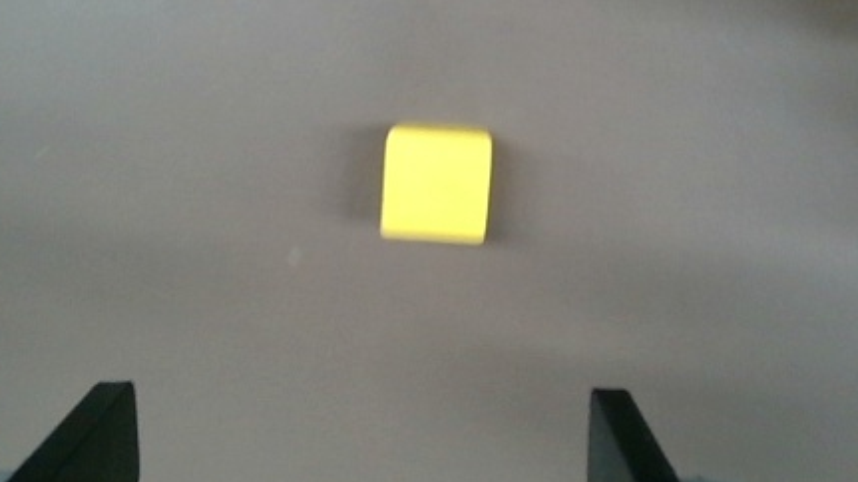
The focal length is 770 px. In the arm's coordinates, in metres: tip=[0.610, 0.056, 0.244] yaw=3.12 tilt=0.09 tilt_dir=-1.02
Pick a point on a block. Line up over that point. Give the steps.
Block: at (436, 184)
Spot straight below the gripper: (416, 235)
Offset right in the image ≈ 0.010 m
Offset up in the image ≈ 0.024 m
Image right, in the arm's axes = (cos(yaw), sin(yaw)) = (cos(3.12), sin(3.12)) = (-1.000, 0.022)
Image up, in the arm's axes = (-sin(yaw), cos(yaw)) = (-0.022, -1.000)
Move = offset right · image right + offset up · image up = 0.010 · (-1.000, 0.022) + 0.024 · (-0.022, -1.000) = (-0.011, -0.024) m
Target = tip + move = (0.610, 0.056) + (-0.011, -0.024) = (0.599, 0.032) m
Length of the move = √((-0.011)² + (-0.024)²) = 0.026 m
Lined up to begin with (within 0.02 m)? 0.026 ≥ 0.02, so no
